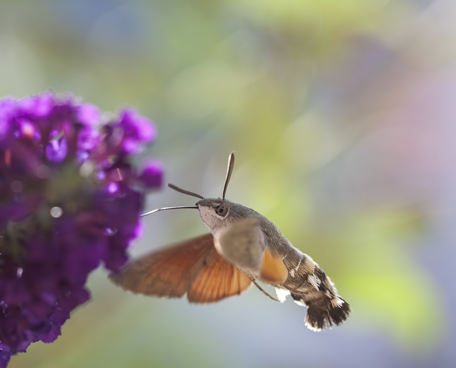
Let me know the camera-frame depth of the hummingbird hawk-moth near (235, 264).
110 millimeters
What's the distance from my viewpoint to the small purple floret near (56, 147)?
101 millimeters
